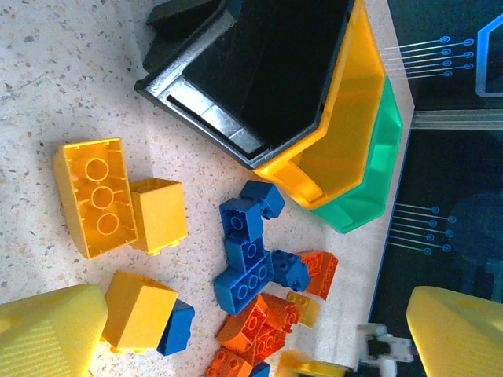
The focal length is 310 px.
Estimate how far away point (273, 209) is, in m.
0.29
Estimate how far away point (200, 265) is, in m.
0.27
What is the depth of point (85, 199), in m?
0.17
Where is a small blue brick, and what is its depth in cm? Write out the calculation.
Location: (236, 288)
Edges: (219, 303), (269, 253)
Size in the image = sqrt((269 - 219)^2 + (303 - 253)^2) = 71 px
Actual size: about 6.9 cm
Depth = focal length * actual size / size in the image = 310 * 6.9 / 71 = 30.1 cm
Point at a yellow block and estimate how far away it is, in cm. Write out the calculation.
Location: (91, 174)
Edges: (85, 142), (106, 252)
Size in the image = sqrt((106 - 85)^2 + (252 - 142)^2) = 112 px
Actual size: about 6.3 cm
Depth = focal length * actual size / size in the image = 310 * 6.3 / 112 = 17.4 cm
